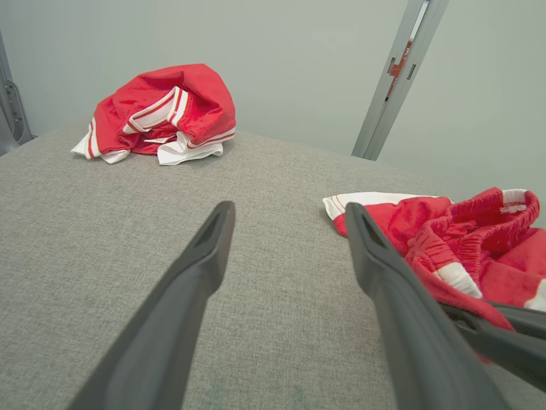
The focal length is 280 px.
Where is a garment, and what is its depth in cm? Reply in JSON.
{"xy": [166, 117], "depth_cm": 34.8}
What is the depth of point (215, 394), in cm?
15.8
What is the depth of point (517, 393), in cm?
18.4
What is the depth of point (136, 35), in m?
0.654
